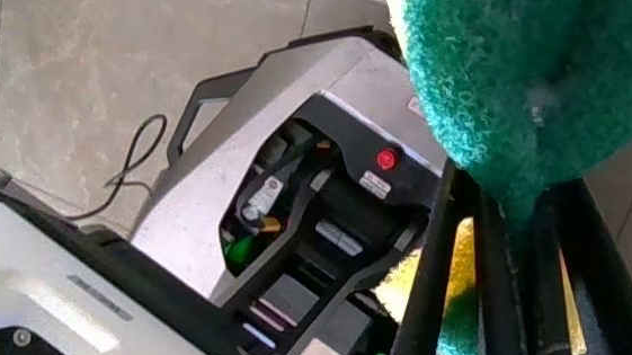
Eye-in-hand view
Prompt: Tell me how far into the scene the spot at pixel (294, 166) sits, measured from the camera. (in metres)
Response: 1.16m.

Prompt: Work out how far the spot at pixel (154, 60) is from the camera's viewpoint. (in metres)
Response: 1.58m.

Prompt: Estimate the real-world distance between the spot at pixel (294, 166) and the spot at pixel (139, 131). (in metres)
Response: 0.57m.

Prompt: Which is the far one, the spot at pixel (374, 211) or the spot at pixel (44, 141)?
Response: The spot at pixel (44, 141).

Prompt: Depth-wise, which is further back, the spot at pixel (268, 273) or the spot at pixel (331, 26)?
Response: The spot at pixel (331, 26).

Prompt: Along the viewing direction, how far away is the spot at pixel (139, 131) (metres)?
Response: 1.61m.

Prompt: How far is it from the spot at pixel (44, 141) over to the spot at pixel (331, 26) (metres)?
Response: 0.79m.

